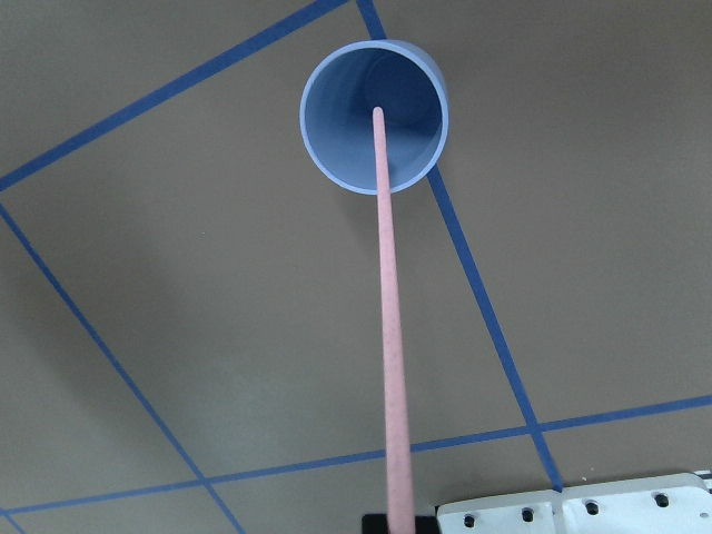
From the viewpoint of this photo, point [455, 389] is 18.6 in away.
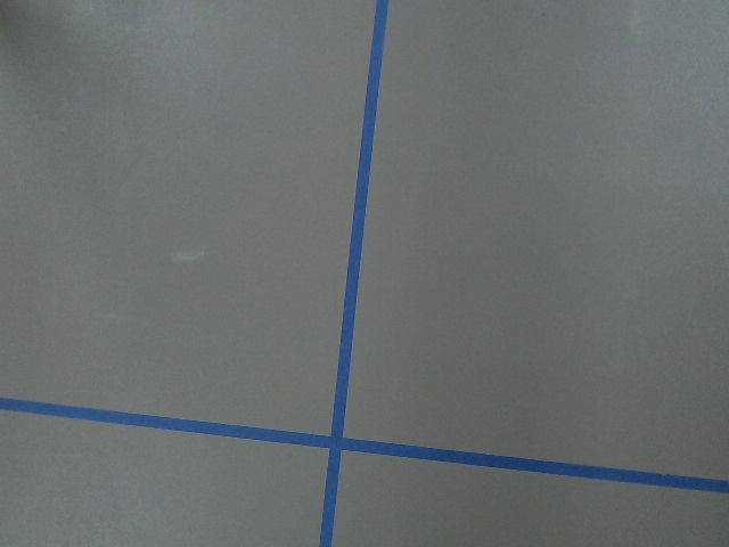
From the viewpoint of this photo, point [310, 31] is 17.7 in away.
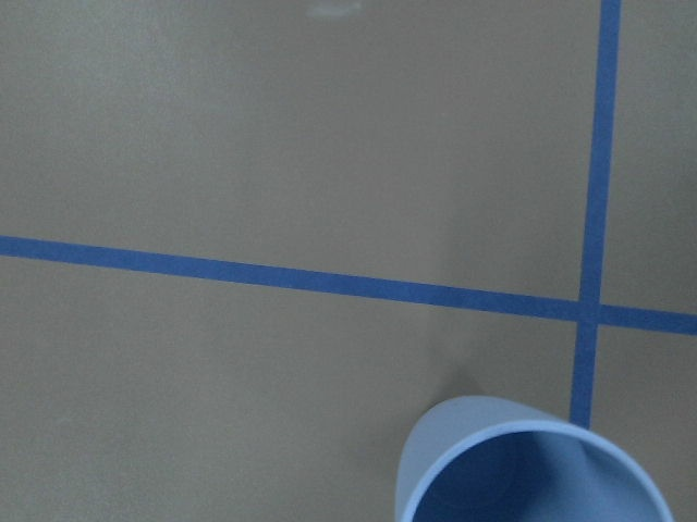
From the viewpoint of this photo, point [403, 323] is 9.9 in away.
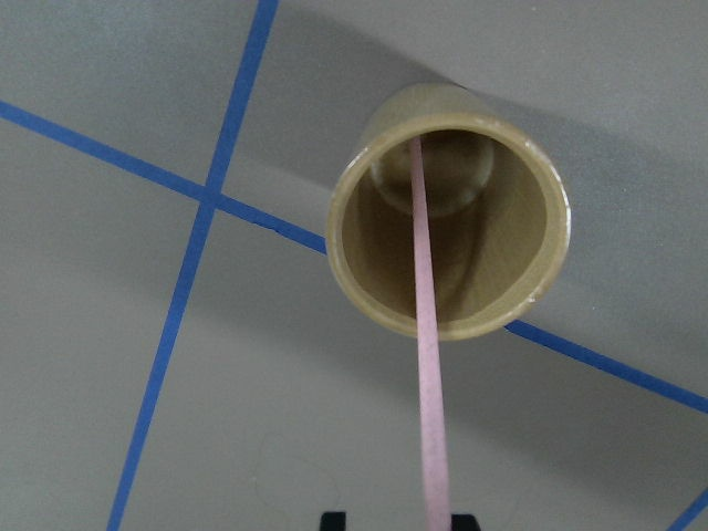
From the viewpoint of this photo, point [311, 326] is 13.4 in away.
